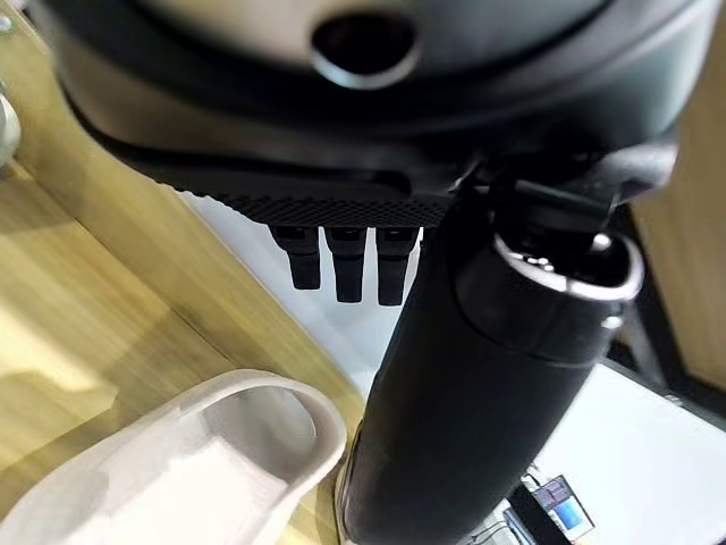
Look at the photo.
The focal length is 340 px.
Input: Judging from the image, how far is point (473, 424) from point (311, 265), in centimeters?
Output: 12.0
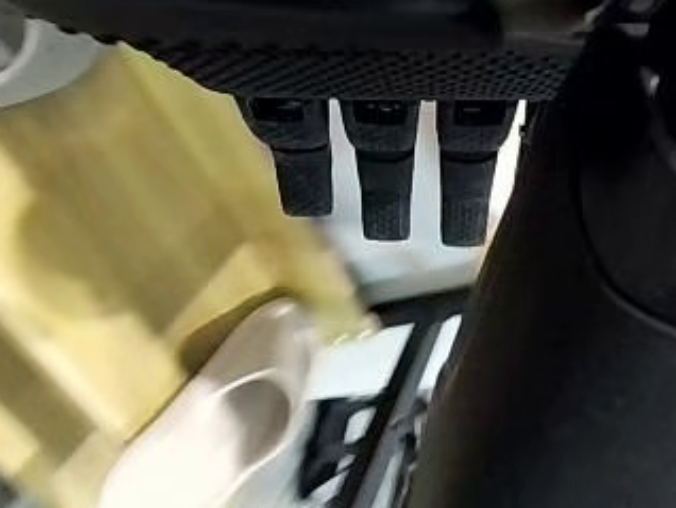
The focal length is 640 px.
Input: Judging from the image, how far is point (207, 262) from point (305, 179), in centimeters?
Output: 44.2
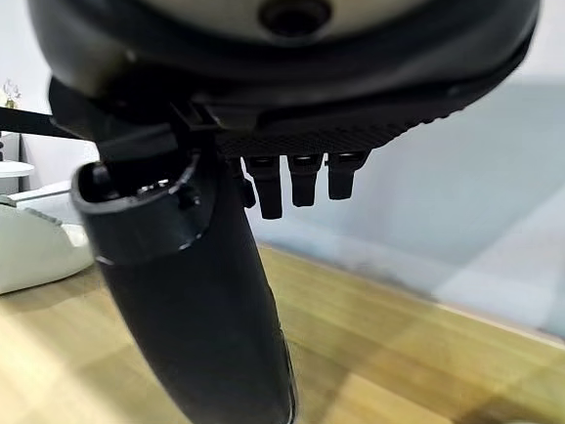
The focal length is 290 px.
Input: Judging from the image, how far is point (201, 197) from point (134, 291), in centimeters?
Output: 2.5
